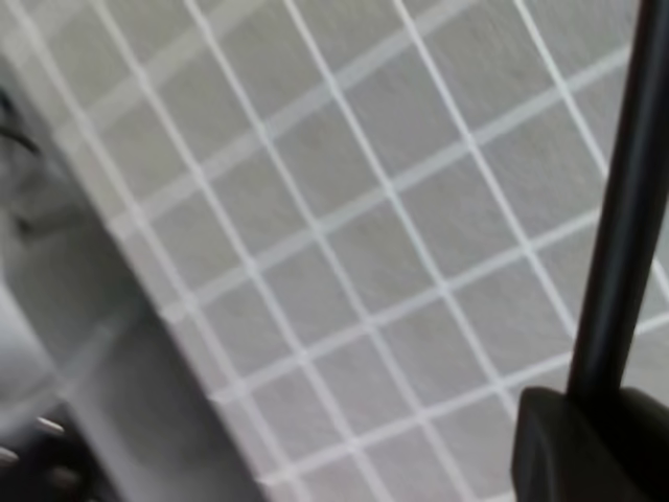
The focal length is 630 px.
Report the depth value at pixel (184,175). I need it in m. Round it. About 0.28 m
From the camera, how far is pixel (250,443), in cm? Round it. About 32 cm
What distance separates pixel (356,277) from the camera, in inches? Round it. About 11 in
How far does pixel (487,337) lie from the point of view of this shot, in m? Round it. About 0.29 m
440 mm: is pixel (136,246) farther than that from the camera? No
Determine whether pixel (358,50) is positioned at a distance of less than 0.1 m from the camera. No
